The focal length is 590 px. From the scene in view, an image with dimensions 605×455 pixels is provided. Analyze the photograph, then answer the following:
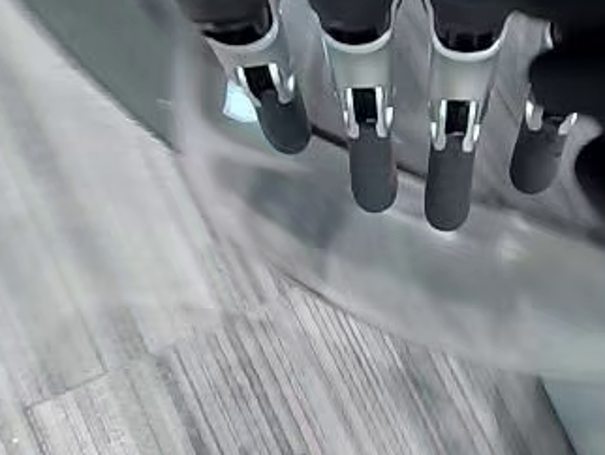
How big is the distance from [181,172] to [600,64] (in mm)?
588

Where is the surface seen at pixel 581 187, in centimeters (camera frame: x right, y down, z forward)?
(3.5, -0.5, 7.0)

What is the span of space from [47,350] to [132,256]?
0.106m

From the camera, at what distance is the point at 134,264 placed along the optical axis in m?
0.598

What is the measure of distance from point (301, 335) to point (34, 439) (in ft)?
0.772

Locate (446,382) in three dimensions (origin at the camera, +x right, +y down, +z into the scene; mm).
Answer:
(146, 159, 579)

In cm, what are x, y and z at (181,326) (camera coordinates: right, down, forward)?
(-11.0, 9.3, 58.2)

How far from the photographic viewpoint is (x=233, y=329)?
583 millimetres

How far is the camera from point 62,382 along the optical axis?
0.564 meters

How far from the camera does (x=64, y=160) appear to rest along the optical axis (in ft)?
2.052

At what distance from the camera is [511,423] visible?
57.0 cm

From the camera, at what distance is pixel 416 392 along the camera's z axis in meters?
0.575

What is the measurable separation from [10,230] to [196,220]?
158mm

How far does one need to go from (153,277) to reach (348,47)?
48.3 centimetres

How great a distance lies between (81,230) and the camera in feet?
1.987

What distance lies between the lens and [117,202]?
615 mm

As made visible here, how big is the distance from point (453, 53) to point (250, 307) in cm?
47.8

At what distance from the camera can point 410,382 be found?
0.577 meters
